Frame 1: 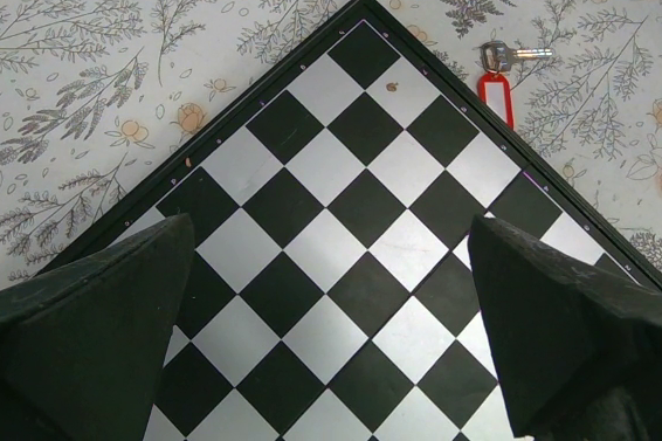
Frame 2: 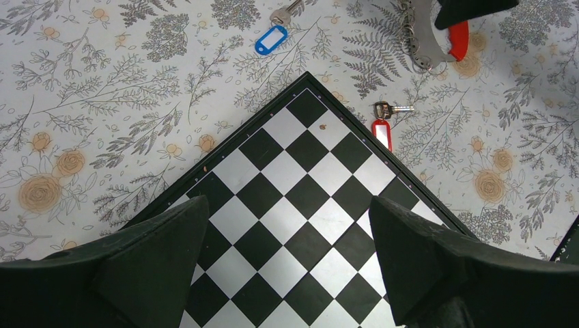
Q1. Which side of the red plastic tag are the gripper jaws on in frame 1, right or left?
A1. Left

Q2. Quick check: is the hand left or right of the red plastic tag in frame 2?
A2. Left

